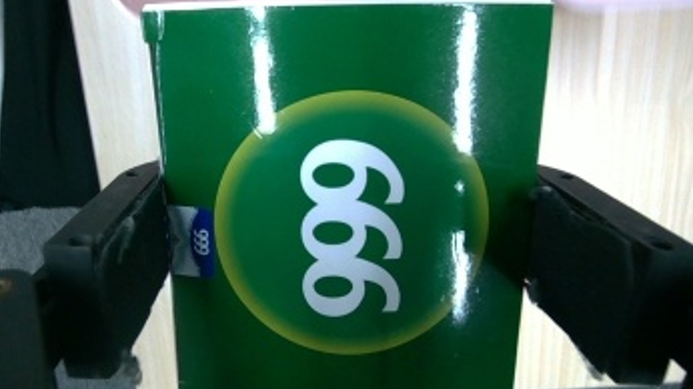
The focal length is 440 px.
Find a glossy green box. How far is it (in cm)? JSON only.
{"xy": [351, 113], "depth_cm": 7.9}
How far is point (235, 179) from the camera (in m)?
0.08
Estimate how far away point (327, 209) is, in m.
0.08
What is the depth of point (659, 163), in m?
0.32
